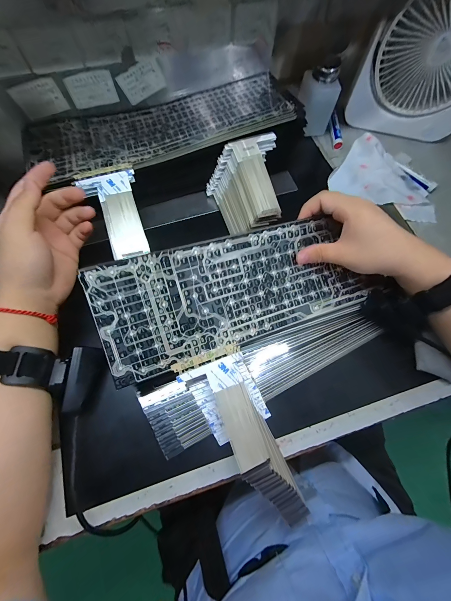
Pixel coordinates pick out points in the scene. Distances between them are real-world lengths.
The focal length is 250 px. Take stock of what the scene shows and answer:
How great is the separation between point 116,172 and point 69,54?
0.487 ft

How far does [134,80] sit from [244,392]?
442 millimetres

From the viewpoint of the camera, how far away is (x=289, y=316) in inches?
11.71

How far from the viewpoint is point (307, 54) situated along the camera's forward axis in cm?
52.3

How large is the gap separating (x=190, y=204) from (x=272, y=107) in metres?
0.177

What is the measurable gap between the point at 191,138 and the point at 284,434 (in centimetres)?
39.4

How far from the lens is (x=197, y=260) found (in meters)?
0.264

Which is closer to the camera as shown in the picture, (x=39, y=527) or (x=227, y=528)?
(x=39, y=527)

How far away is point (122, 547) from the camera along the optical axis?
439mm

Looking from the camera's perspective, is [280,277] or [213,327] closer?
[213,327]

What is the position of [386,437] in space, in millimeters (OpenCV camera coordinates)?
(339, 290, 523)

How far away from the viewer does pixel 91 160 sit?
0.335 metres

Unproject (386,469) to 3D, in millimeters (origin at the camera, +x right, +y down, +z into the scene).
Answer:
(317, 333, 489)

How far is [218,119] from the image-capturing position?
1.147 ft

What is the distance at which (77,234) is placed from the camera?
0.301m

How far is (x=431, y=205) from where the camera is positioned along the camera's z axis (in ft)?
1.345

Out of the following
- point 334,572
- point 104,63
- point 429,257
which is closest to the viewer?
point 334,572

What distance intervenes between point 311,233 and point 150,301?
0.212m

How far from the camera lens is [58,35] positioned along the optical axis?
0.949 ft

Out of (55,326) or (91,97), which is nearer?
(55,326)

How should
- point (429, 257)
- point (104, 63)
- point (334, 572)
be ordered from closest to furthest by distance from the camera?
point (334, 572) → point (429, 257) → point (104, 63)

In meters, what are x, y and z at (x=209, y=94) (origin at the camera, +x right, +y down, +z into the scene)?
(-0.025, -0.321, 0.385)

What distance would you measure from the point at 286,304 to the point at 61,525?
1.065 ft
